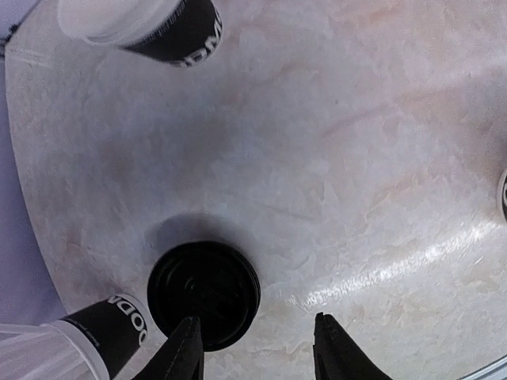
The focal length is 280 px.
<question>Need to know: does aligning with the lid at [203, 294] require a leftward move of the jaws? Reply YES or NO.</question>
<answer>YES</answer>
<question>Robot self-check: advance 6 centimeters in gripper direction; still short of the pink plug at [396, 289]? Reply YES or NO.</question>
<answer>not in this picture</answer>
